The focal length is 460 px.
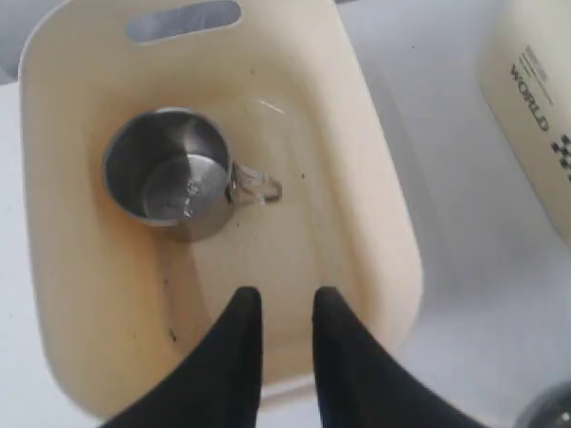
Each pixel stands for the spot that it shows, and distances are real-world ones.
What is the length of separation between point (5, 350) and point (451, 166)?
0.378m

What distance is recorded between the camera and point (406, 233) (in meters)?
0.224

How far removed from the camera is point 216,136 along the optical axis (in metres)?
0.339

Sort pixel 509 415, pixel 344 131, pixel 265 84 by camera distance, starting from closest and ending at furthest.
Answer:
pixel 344 131, pixel 509 415, pixel 265 84

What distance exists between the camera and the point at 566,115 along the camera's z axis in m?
0.299

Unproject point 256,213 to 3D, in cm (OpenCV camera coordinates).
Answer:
(-2.4, 0.0, 37.4)

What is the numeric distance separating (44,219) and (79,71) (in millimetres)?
103

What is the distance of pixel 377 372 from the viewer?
7.9 cm

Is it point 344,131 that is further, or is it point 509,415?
point 509,415

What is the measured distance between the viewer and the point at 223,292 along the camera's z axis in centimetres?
35.9

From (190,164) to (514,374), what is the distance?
0.943ft

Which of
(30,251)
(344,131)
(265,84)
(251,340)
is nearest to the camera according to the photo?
(251,340)

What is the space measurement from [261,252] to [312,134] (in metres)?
0.104

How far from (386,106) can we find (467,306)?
0.177m

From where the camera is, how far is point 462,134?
397 millimetres

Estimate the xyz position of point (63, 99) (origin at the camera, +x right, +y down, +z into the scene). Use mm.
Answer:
(-133, -68, 278)

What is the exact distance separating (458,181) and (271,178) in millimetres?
154

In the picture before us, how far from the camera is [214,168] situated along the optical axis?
1.223ft

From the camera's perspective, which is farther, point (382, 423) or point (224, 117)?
point (224, 117)

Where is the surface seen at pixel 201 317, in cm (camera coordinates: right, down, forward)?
(-6.3, 7.8, 35.3)

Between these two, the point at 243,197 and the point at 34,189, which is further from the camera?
the point at 243,197

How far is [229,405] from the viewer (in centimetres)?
7.0

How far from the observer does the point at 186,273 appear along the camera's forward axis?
362 millimetres
